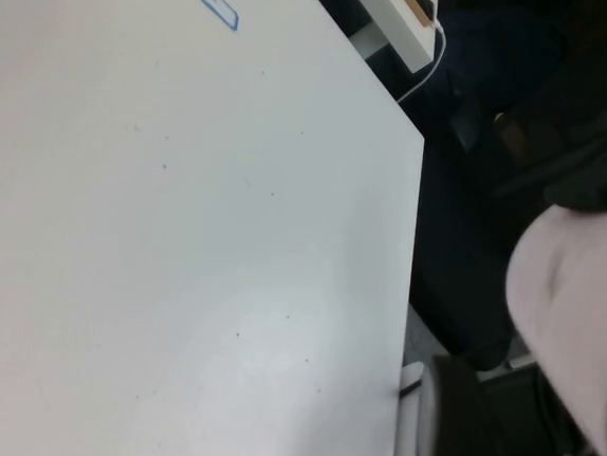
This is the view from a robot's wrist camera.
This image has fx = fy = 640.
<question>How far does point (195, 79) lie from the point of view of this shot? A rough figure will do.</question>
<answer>roughly 446 mm</answer>
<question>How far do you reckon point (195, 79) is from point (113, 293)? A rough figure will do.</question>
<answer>roughly 190 mm</answer>
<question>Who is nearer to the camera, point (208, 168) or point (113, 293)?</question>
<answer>point (113, 293)</answer>
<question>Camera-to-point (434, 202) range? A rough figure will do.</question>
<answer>roughly 1598 mm</answer>
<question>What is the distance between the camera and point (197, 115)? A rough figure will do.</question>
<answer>roughly 429 mm</answer>
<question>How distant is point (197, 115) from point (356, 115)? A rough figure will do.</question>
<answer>roughly 243 mm</answer>
